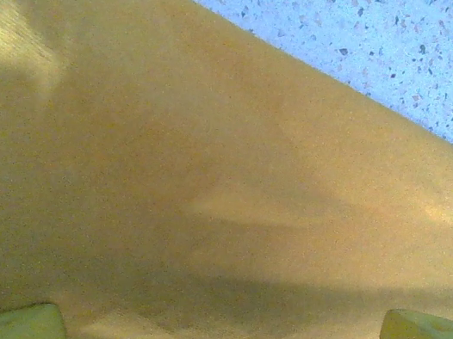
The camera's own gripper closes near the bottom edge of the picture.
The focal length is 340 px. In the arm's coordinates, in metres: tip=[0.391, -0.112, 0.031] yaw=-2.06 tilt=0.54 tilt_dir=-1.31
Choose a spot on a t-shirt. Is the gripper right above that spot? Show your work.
T-shirt: at (199, 212)
Going straight down, the gripper lands at: (196, 300)
Offset right in the picture ≈ 0.001 m
Offset up in the picture ≈ 0.029 m
Picture right, in the arm's axes = (cos(yaw), sin(yaw)) = (cos(-2.06), sin(-2.06)) = (-0.470, -0.883)
Picture up, in the arm's axes = (-sin(yaw), cos(yaw)) = (0.883, -0.470)
Move = offset right × picture right + offset up × picture up = 0.001 × (-0.470, -0.883) + 0.029 × (0.883, -0.470) = (0.025, -0.015) m
Goal = tip + move = (0.391, -0.112) + (0.025, -0.015) = (0.416, -0.127) m
Length of the move = √(0.025² + (-0.015)²) = 0.029 m
Lined up (within 0.02 m)? 0.029 ≥ 0.02, so no
